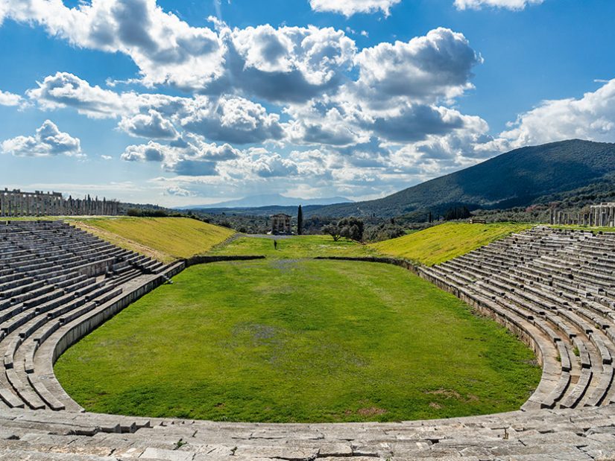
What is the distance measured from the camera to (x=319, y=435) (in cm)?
791

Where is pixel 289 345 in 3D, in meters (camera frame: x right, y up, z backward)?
(-0.64, -4.11, -14.73)

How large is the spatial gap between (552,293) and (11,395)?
20.4 metres

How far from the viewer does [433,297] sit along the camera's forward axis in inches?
958

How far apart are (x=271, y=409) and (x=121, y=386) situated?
14.3ft

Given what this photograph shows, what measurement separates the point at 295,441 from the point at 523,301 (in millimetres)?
15560

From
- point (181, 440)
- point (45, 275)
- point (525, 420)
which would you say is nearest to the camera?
point (181, 440)

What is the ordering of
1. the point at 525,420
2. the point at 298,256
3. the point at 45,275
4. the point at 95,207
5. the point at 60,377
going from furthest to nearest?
the point at 95,207
the point at 298,256
the point at 45,275
the point at 60,377
the point at 525,420

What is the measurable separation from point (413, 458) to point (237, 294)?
18743 mm

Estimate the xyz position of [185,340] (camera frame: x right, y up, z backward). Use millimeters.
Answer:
(-4516, -4079, -15220)

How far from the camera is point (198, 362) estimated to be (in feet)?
42.7

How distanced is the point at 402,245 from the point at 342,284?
920 inches

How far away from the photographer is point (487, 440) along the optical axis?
7183 mm

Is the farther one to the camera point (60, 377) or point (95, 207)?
point (95, 207)

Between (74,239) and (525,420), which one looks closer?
(525,420)

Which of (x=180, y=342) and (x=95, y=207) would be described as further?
(x=95, y=207)

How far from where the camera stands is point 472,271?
2821cm

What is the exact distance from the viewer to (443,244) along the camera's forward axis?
40.3 metres

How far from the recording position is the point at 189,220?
7018 centimetres

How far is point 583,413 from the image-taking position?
8.64 meters

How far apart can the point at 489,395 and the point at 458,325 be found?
7.21m

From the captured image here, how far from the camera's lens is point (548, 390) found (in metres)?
10.9

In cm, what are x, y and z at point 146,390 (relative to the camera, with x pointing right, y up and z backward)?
(-427, -425, -1089)
